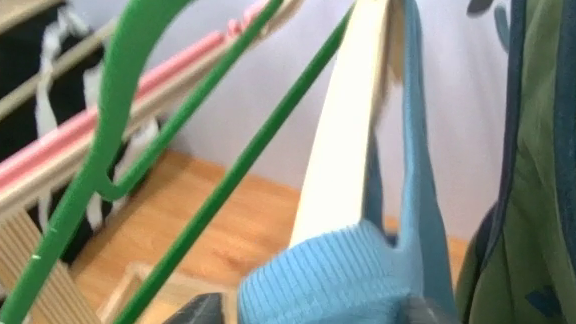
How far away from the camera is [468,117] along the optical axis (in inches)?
24.41

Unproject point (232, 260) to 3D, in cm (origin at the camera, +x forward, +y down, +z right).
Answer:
(78.0, 12.1, -6.7)

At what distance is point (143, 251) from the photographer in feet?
2.66

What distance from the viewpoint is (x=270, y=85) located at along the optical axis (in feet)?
2.42

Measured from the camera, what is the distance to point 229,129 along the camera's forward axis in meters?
0.83

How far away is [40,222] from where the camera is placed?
749 millimetres

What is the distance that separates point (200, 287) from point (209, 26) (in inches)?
11.25

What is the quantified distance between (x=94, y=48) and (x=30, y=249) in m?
0.33

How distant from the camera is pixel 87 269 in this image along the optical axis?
2.640 feet

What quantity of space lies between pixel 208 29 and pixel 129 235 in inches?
11.29

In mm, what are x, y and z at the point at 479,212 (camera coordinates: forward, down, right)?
(701, 56, 211)

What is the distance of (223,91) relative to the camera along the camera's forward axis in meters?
0.79

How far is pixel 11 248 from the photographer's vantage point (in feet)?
1.74

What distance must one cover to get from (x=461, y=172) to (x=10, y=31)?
0.51 metres

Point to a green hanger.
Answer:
[162,71]
